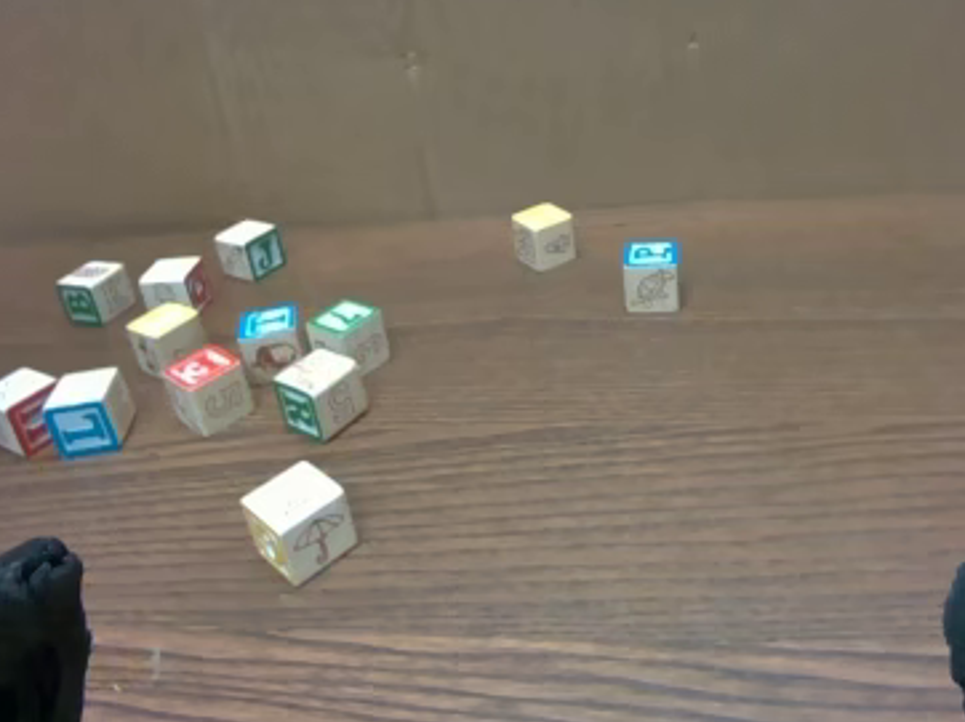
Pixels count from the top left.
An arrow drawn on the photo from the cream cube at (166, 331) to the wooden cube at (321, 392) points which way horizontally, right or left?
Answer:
right
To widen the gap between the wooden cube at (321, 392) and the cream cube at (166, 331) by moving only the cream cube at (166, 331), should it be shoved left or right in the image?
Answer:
left
